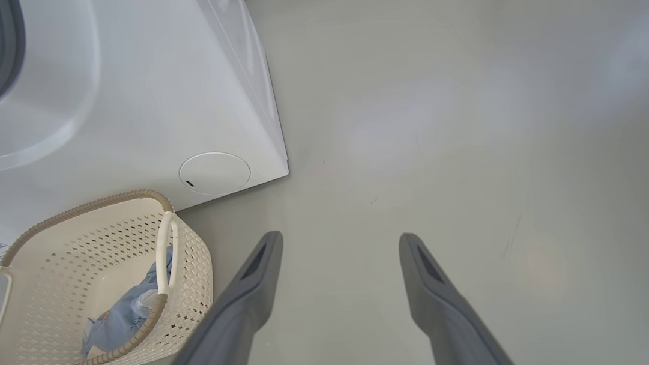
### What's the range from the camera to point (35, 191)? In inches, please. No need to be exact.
16 in.

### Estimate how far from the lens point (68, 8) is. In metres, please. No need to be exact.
0.26 m.

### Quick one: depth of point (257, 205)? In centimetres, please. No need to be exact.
50 cm.

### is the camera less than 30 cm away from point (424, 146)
No.

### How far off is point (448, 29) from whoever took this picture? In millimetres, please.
641 mm.

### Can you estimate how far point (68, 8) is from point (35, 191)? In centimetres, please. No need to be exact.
28 cm.

